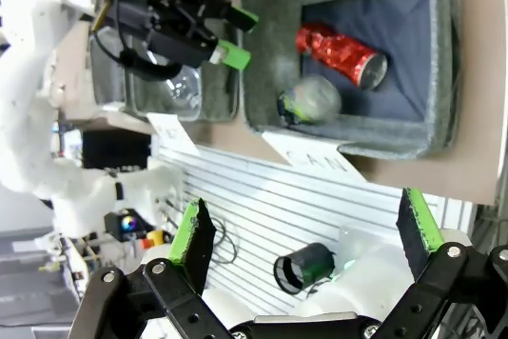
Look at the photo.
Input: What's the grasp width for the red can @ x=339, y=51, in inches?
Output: 1.8 inches
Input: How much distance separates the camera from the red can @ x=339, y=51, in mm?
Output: 419 millimeters
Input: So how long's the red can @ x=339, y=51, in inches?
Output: 5.0 inches
